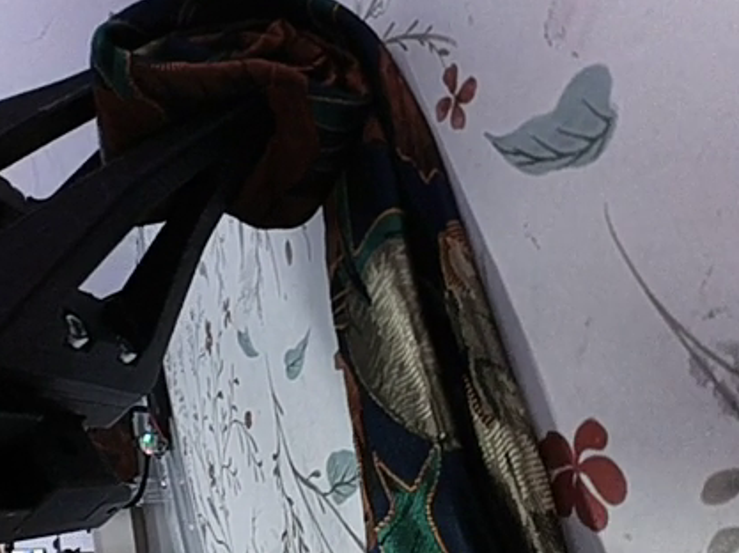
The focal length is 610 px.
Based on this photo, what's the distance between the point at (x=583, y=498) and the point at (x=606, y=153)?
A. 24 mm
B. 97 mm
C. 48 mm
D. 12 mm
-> C.
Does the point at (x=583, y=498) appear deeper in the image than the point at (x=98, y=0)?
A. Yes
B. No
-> B.
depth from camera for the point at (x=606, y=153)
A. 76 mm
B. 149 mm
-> A.
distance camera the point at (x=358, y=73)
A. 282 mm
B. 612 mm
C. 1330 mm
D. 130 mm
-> D.
